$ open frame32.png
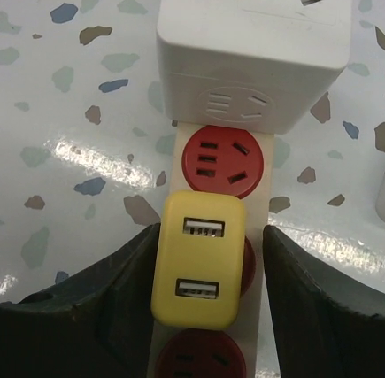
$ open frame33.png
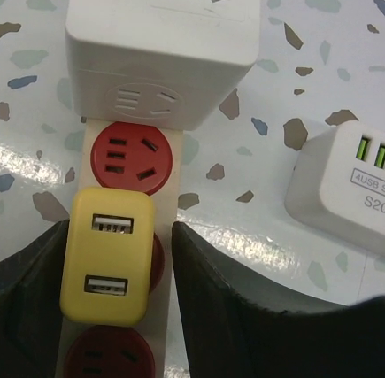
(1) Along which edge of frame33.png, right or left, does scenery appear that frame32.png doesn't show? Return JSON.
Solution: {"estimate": "right"}
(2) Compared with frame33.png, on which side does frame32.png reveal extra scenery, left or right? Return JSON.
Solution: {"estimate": "left"}
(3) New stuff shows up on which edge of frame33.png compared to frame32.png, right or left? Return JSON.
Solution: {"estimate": "right"}
